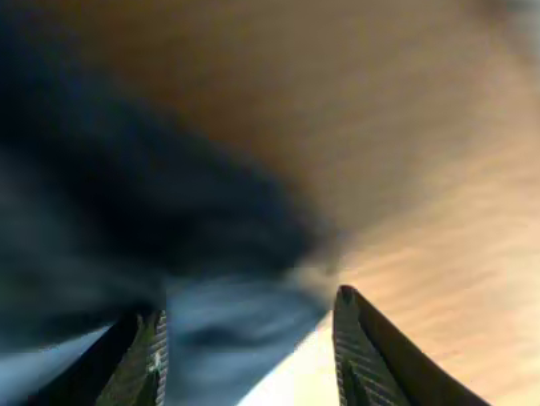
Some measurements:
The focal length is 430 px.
Euclidean distance, fingertips → the navy garment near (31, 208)? -> About 2.0 inches.
